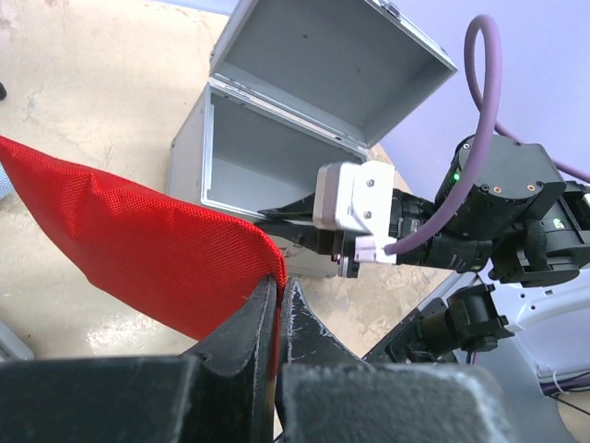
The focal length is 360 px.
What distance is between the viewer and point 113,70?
50.6 cm

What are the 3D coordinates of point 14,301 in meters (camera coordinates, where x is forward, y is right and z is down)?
(0.317, -0.256, 0.069)

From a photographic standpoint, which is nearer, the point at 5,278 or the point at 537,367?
the point at 5,278

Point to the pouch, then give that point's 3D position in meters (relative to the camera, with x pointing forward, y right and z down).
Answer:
(138, 245), at (0.165, -0.075, 0.009)

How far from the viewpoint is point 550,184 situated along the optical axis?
9.03 inches

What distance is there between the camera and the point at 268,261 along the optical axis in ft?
0.462

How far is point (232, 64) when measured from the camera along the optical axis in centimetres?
43.8

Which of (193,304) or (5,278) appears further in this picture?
(5,278)

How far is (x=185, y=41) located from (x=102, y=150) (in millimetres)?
304

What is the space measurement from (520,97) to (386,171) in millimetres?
623

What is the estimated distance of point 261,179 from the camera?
1.799 feet

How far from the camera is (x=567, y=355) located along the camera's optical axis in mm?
728

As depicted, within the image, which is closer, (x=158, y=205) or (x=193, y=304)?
(x=158, y=205)

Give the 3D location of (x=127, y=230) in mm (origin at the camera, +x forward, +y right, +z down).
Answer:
(162, -79, 3)

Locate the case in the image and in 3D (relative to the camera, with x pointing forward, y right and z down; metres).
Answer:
(267, 152), at (0.518, -0.048, -0.103)

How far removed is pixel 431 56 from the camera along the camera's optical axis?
432 millimetres

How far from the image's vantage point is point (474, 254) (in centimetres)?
28.6

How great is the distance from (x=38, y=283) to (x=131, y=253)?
0.237m

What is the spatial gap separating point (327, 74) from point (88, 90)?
315 mm
